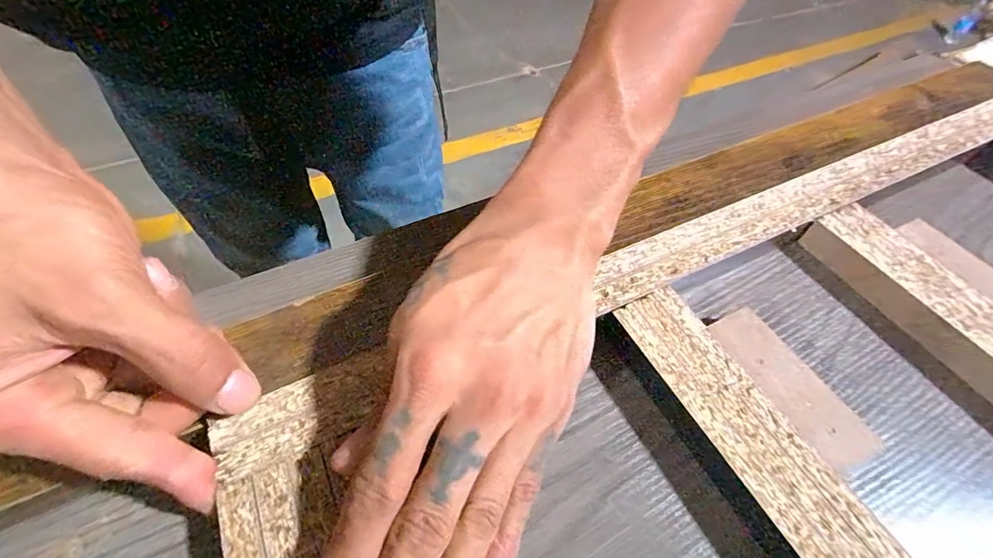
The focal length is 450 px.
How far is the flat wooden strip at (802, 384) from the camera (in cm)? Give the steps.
Edges: (725, 316), (866, 462)
Real size ≈ 9.4 cm
Apparent size = √((866 - 725)² + (462 - 316)²) = 203 px
Depth = focal length × real size / apparent size = 450 × 9.4 / 203 = 20.8 cm
